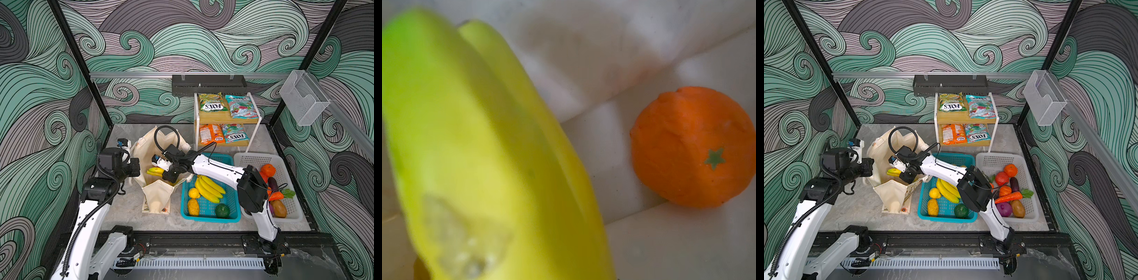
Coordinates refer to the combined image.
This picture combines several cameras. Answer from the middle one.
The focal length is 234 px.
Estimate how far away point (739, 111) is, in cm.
12.9
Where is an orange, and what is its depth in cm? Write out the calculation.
Pixel: (696, 148)
Edges: (640, 112), (750, 182)
Span in pixels = sqrt((750 - 640)^2 + (182 - 112)^2) = 130 px
Physical span: about 7.3 cm
Depth = focal length * physical span / span in pixels = 234 * 7.3 / 130 = 13.1 cm
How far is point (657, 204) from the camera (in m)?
0.180
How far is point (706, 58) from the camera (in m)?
0.172
